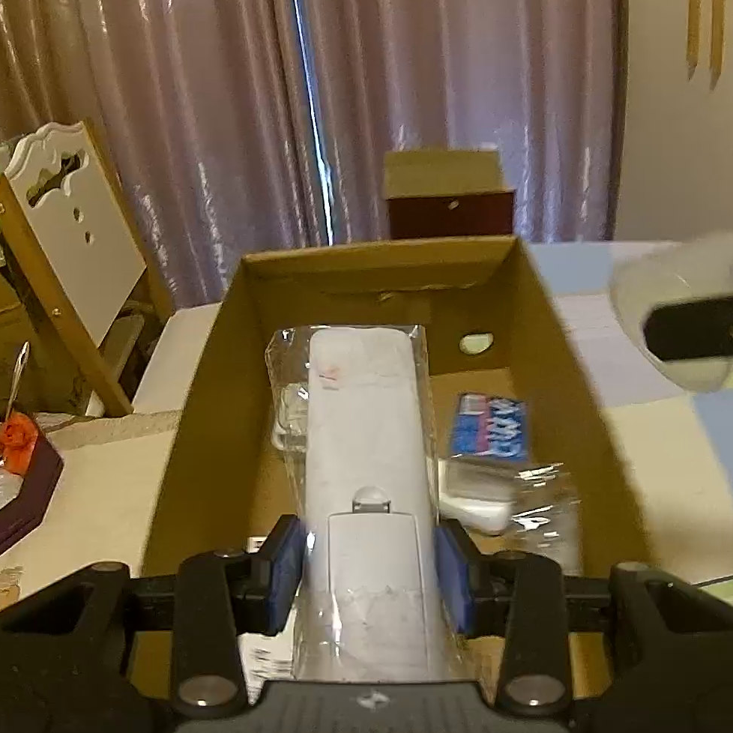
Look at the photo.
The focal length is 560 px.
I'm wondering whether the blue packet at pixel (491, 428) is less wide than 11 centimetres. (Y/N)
Y
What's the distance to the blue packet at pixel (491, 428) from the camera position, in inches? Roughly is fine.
14 inches
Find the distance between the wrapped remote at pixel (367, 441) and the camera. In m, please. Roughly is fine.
0.17 metres
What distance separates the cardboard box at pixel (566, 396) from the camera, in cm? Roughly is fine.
30 centimetres
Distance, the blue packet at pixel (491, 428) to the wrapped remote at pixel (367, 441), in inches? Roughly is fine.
8 inches
